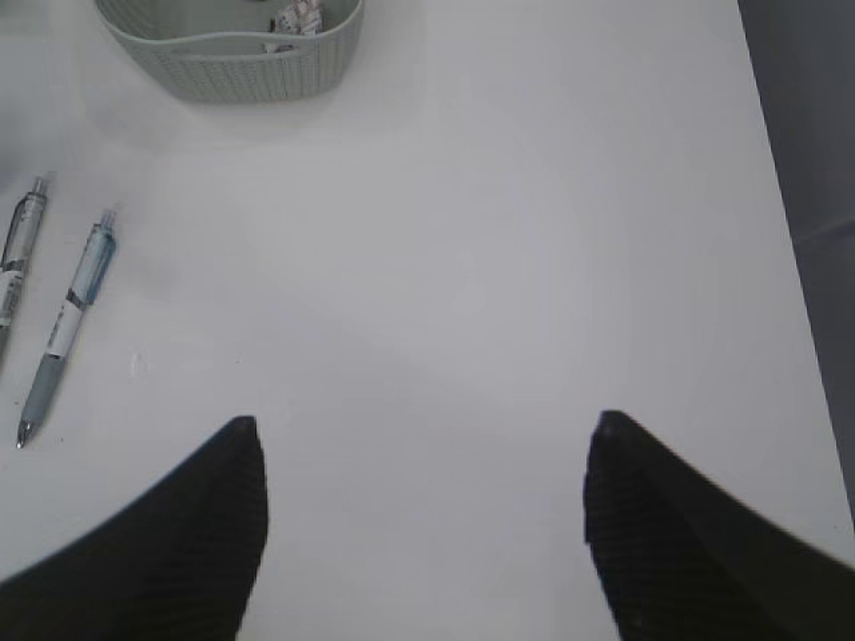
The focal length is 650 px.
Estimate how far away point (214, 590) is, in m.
0.09
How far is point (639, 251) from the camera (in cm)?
46.0
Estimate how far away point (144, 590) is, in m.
0.07
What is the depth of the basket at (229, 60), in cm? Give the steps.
Physical size: about 12.8 cm
Edge pixels: (126, 52), (353, 52)
Size in the image = 353 - 126 = 227 px
Depth = focal length * physical size / size in the image = 650 * 12.8 / 227 = 36.7 cm
